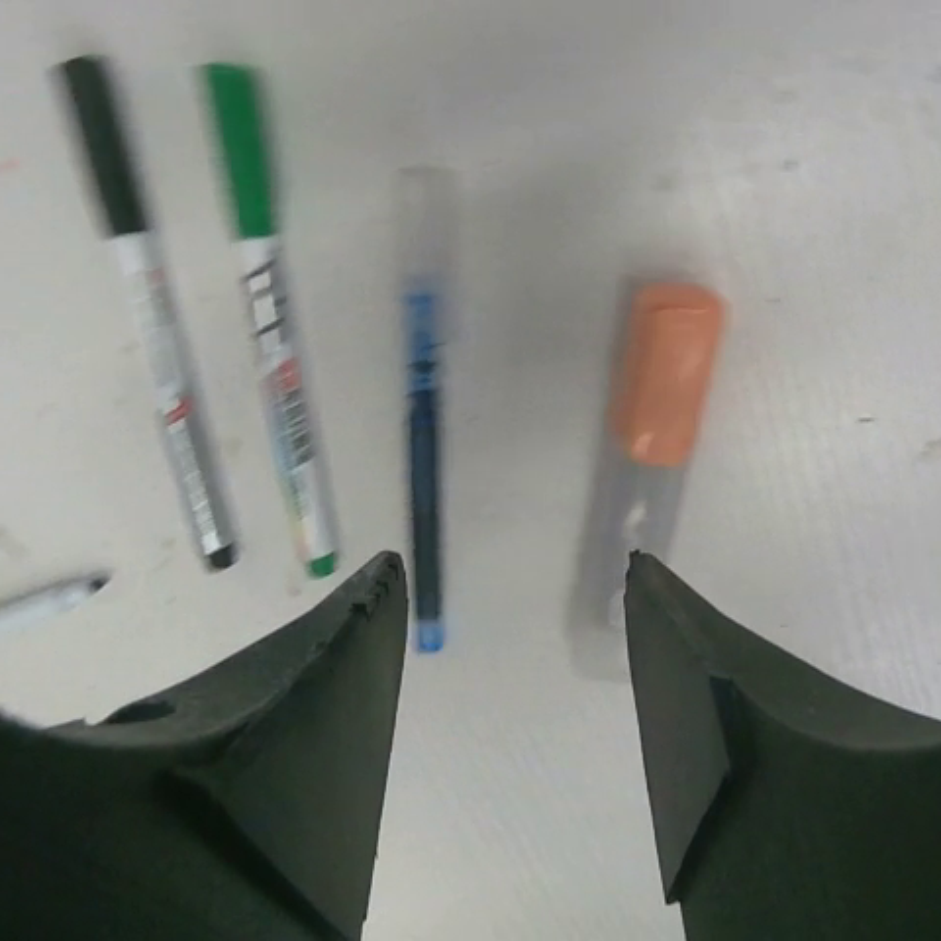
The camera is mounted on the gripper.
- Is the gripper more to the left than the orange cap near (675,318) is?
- yes
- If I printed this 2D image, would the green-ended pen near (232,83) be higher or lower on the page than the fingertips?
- higher
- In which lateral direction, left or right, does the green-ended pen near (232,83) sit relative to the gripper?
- left
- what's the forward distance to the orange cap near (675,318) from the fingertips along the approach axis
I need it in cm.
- 6.6 cm
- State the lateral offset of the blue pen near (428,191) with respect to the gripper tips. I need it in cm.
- left by 2.3 cm
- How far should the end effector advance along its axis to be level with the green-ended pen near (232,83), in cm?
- 10.6 cm
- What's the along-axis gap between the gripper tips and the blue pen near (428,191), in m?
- 0.099 m
